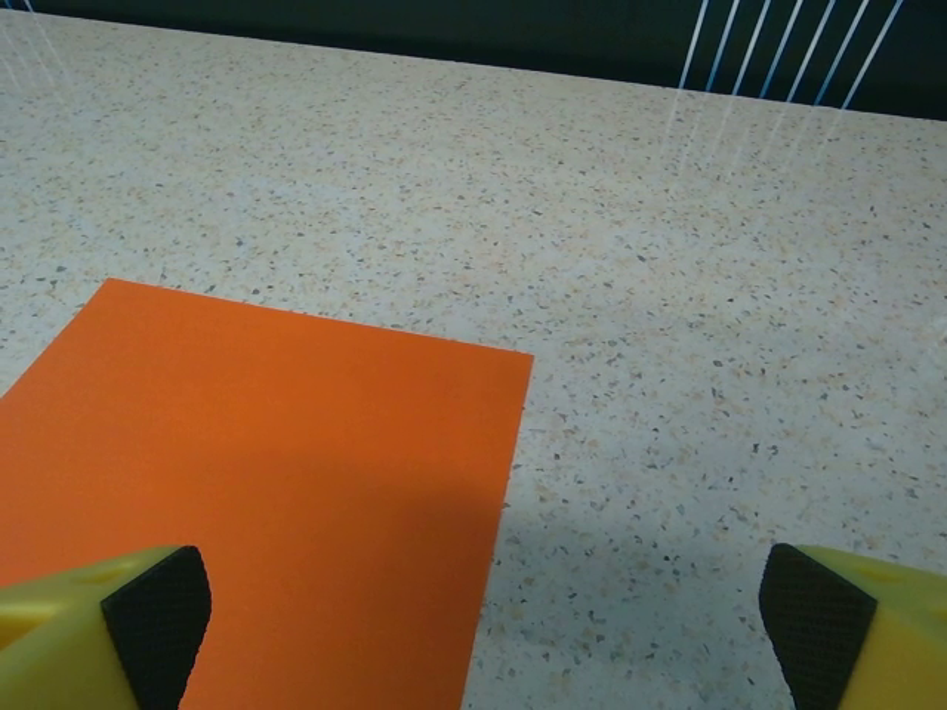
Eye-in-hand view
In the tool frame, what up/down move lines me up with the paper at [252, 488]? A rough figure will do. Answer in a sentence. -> Move the gripper 52 mm down.
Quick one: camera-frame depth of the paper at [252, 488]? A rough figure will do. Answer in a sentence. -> Its depth is about 194 mm.
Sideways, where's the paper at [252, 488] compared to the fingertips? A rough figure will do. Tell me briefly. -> Around 77 mm left.
